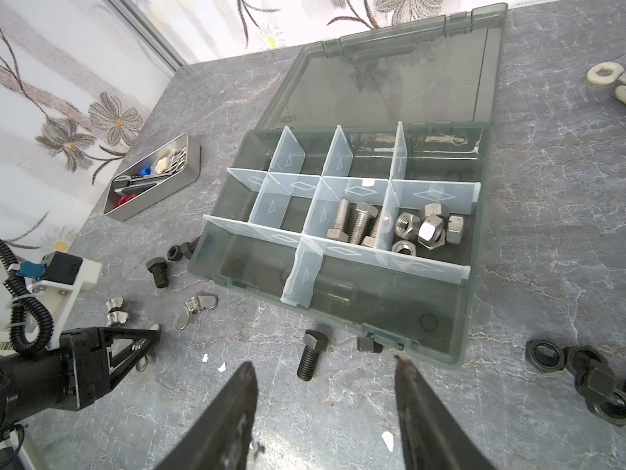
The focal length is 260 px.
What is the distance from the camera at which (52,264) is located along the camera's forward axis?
11.41 inches

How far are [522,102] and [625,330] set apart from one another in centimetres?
21.3

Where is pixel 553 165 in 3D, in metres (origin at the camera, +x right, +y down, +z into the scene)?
(0.224, -0.061, 0.236)

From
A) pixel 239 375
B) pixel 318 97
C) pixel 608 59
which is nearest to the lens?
pixel 239 375

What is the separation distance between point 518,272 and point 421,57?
0.286m

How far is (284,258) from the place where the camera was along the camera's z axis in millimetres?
328

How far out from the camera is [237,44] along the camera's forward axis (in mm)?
580

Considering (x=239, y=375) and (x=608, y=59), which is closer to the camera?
(x=239, y=375)

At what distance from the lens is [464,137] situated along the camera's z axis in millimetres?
247

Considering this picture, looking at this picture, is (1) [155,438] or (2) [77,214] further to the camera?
(2) [77,214]

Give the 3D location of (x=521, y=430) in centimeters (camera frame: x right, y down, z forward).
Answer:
(15.0, 13.1, 18.8)

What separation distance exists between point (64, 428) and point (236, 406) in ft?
1.614

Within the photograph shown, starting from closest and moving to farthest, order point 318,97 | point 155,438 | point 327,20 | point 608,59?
point 608,59 < point 155,438 < point 318,97 < point 327,20

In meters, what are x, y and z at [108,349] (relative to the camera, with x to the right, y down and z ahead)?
(-0.223, 0.117, 0.305)

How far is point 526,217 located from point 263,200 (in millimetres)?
262

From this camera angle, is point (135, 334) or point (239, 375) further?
point (135, 334)

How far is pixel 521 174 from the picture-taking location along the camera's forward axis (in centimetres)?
24.5

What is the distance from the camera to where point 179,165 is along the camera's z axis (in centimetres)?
48.8

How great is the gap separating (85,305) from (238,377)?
537 mm

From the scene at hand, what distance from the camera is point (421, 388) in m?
0.077

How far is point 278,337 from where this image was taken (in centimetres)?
29.7

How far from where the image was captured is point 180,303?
380mm

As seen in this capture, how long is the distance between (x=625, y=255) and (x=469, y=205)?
0.115 metres
